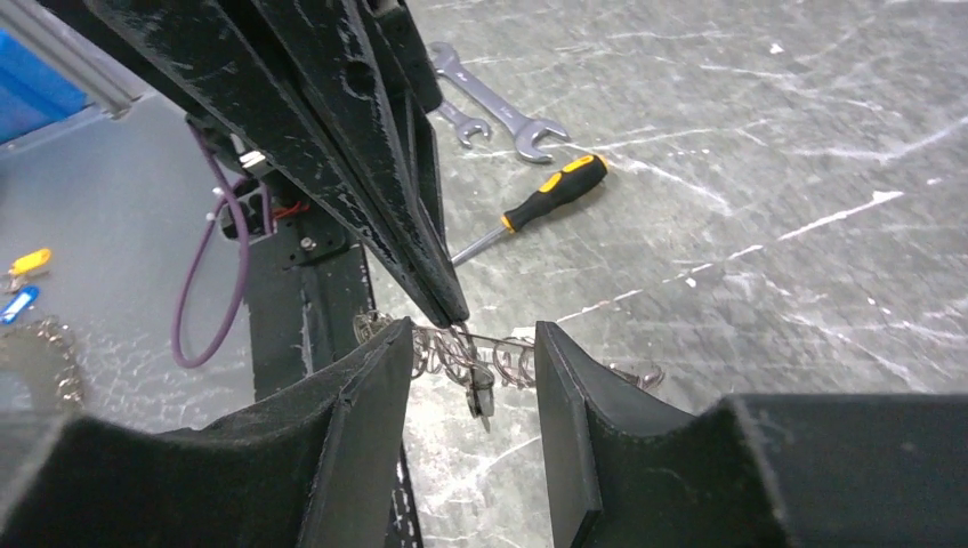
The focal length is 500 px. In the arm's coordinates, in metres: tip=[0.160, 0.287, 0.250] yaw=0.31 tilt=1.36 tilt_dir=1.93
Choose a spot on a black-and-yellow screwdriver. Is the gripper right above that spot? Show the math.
Black-and-yellow screwdriver: at (582, 174)
Spot straight below the gripper: (561, 449)
Offset right in the image: about 0.034 m
Offset up in the image: about 0.219 m
Image right, in the arm's axes = (cos(yaw), sin(yaw)) = (cos(0.31), sin(0.31)) = (0.952, 0.305)
Image up, in the arm's axes = (-sin(yaw), cos(yaw)) = (-0.305, 0.952)
Move = offset right * image right + offset up * image up = 0.034 * (0.952, 0.305) + 0.219 * (-0.305, 0.952) = (-0.034, 0.219) m
Target = tip + move = (0.160, 0.287) + (-0.034, 0.219) = (0.126, 0.506) m
Distance to move = sqrt((-0.034)^2 + 0.219^2) = 0.222 m
Lined up (within 0.02 m)? 0.222 >= 0.02, so no
